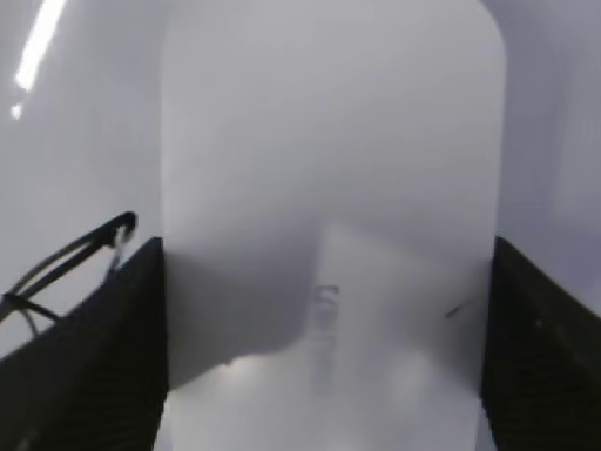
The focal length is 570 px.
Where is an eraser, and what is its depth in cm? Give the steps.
Pixel: (332, 149)
Edges: (162, 214), (495, 214)
Span in pixels = 495 - 162 = 333 px
Physical span ≈ 6.1 cm
Depth = focal length * physical span / span in pixels = 570 * 6.1 / 333 = 10.4 cm
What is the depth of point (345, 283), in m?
0.11
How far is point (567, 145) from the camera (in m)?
0.12
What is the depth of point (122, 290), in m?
0.09
